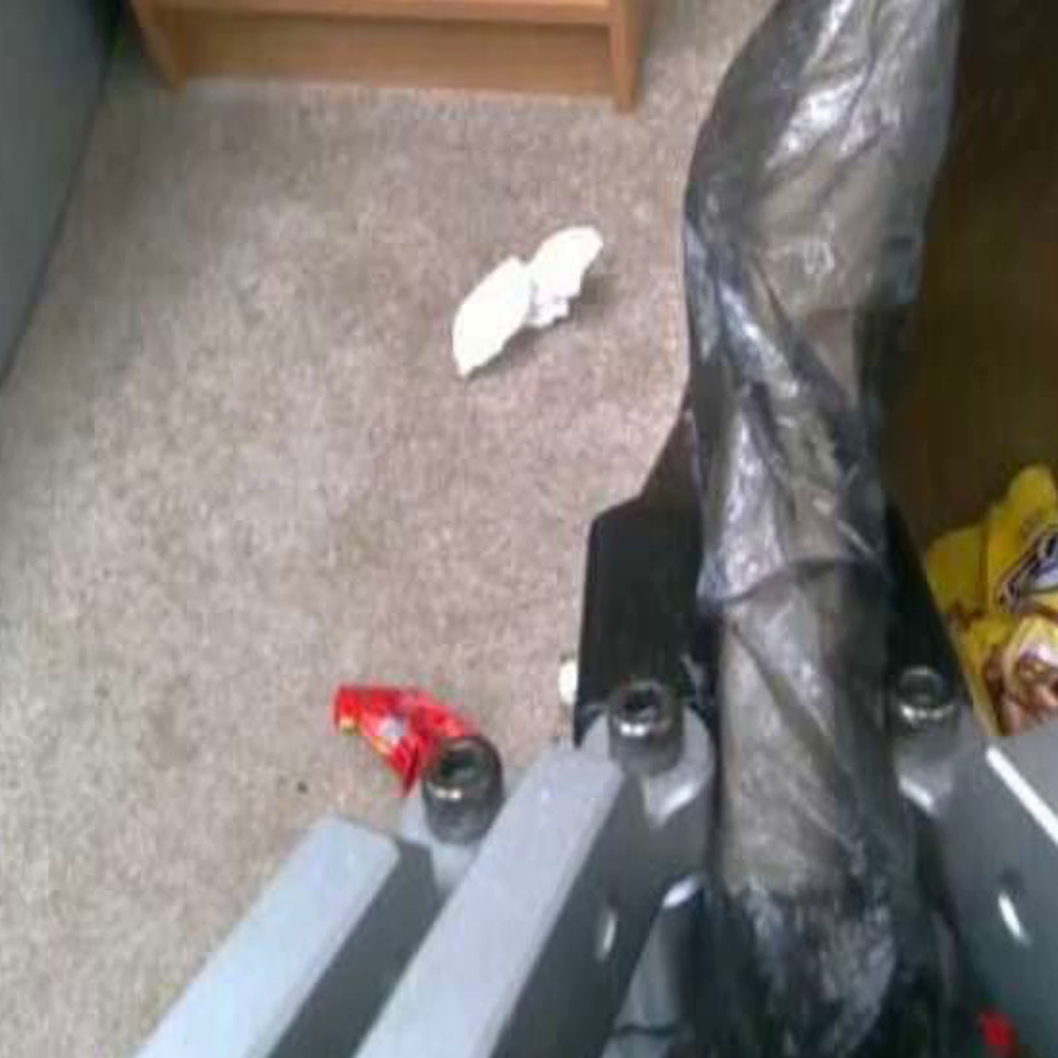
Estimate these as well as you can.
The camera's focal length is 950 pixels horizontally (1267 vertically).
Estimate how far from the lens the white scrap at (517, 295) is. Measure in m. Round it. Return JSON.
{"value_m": 0.64}
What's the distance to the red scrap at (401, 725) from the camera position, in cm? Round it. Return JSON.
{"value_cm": 51}
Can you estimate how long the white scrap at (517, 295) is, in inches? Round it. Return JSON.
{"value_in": 4}
